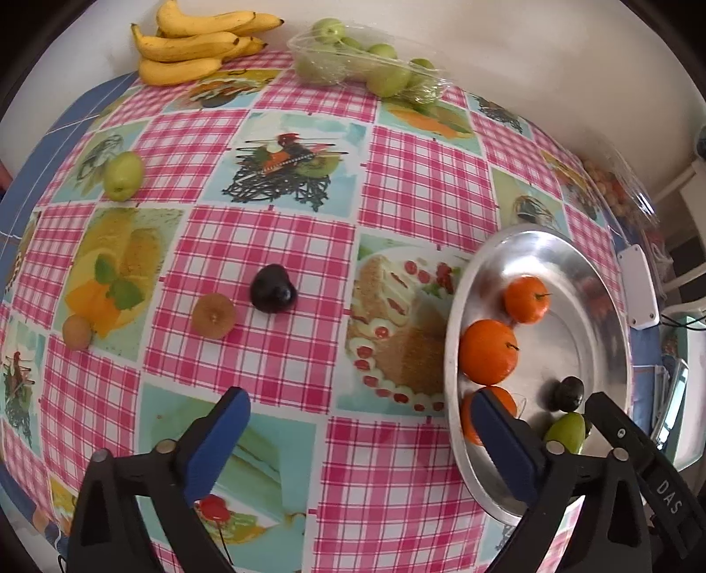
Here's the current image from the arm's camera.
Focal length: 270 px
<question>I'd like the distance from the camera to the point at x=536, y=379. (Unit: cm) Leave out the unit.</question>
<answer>17.7</answer>
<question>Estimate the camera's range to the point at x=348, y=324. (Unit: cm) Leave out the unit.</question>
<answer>16.4</answer>
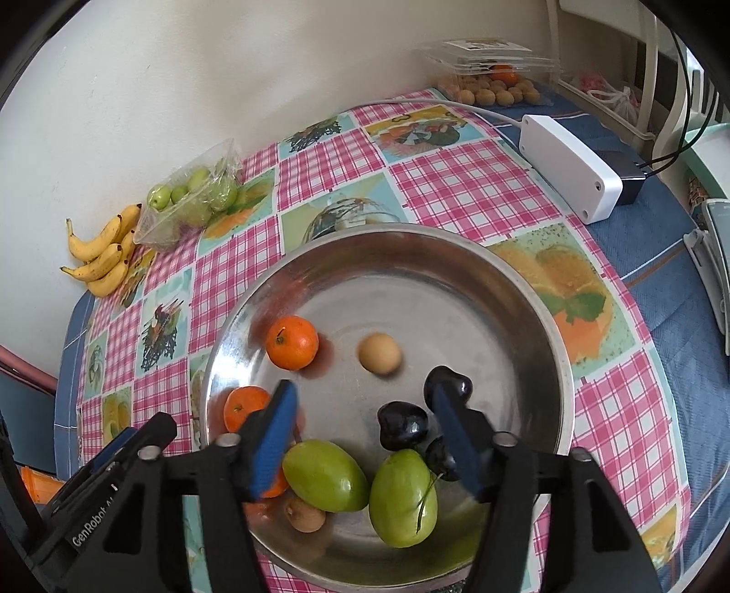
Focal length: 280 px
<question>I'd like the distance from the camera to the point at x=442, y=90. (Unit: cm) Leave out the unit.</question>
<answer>30.1</answer>
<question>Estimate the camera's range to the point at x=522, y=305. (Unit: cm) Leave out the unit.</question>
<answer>14.0</answer>
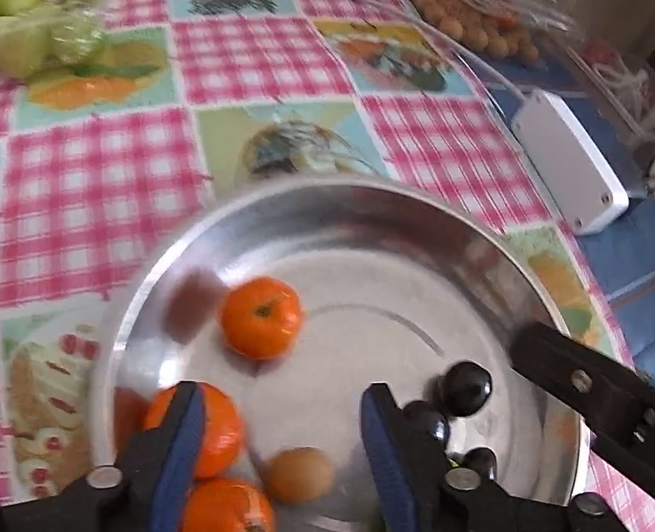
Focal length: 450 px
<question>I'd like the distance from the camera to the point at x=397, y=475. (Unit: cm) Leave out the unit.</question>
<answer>8.1</answer>
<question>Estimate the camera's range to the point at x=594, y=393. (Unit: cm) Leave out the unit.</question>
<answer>10.2</answer>
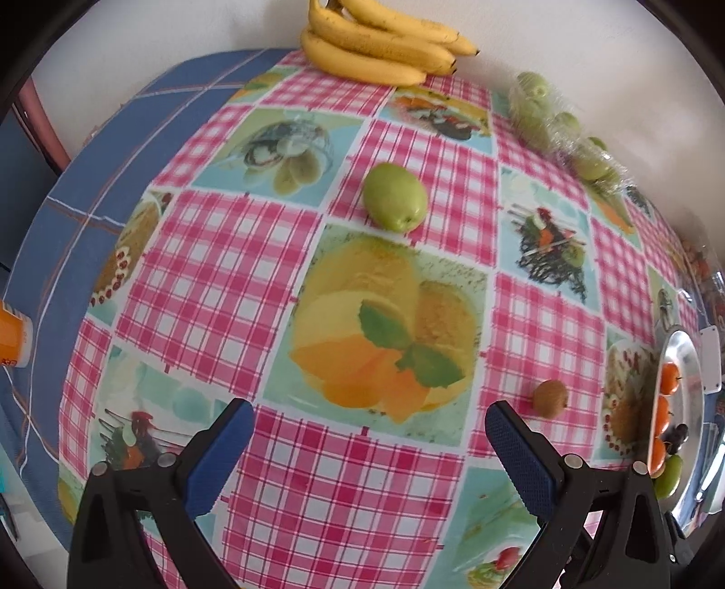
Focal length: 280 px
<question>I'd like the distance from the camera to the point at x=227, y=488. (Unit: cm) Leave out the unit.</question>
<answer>12.2</answer>
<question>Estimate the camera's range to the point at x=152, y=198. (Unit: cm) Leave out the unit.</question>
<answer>16.8</answer>
